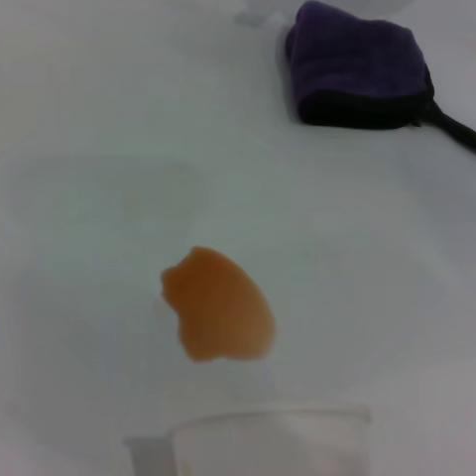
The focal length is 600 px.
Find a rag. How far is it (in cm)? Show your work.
Position in the image: (354, 64)
Opposite edges: (377, 129), (396, 24)
Size in the image = √((396 - 377)² + (129 - 24)²) = 107 px
Physical size ≈ 6.7 cm
Depth = focal length · physical size / size in the image = 600 · 6.7 / 107 = 37.6 cm
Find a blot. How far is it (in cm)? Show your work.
Position in the image: (220, 304)
Opposite edges: (192, 248), (239, 358)
Size in the image = √((239 - 192)² + (358 - 248)²) = 120 px
Physical size ≈ 6.2 cm
Depth = focal length · physical size / size in the image = 600 · 6.2 / 120 = 31.0 cm
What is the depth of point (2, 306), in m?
0.274
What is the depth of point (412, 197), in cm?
36.7
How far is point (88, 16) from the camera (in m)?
0.406
